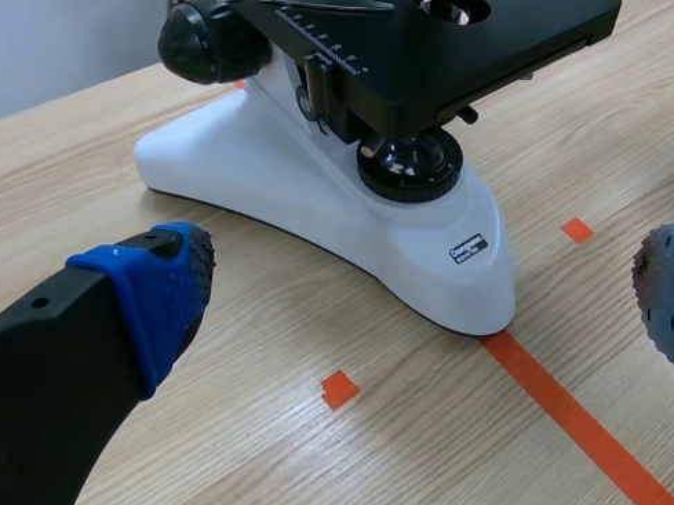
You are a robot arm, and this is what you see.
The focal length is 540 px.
What is the depth value of the surface at x=401, y=173? 31.3cm
Where along the depth axis is the surface at x=604, y=333, counting from the camera? 33.7cm
Check which of the surface at x=520, y=400 and the surface at x=445, y=113 is farther from the camera. the surface at x=520, y=400
For this image, determine the depth of the surface at x=145, y=102. 51.5cm
